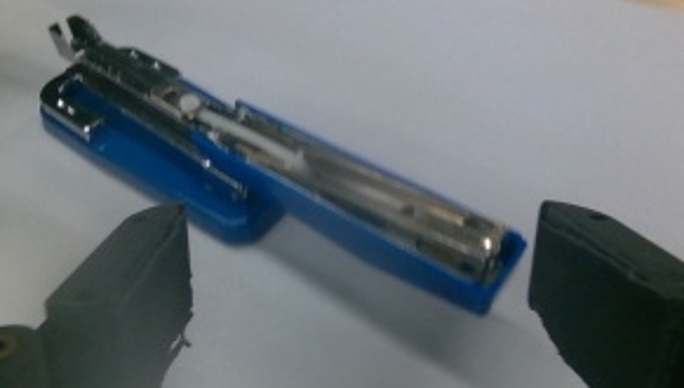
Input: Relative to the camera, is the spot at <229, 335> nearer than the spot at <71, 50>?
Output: yes
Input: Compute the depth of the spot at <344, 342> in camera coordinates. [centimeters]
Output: 15.8 cm
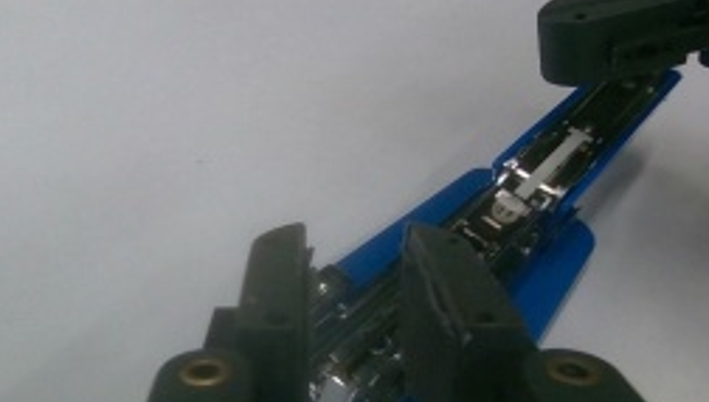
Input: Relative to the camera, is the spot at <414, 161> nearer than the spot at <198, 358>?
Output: no
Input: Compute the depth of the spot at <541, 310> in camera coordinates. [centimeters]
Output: 17.7 cm
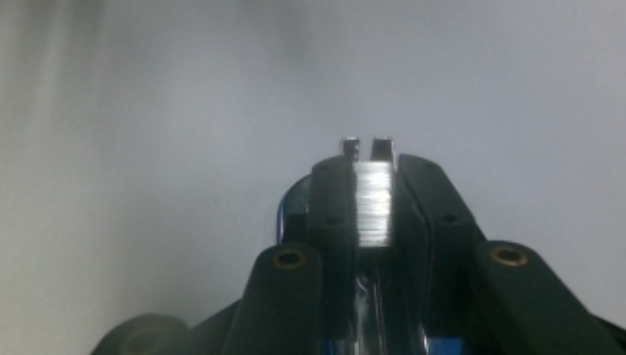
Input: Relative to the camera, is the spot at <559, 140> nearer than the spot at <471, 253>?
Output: no
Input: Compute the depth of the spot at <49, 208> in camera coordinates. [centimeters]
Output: 15.9 cm
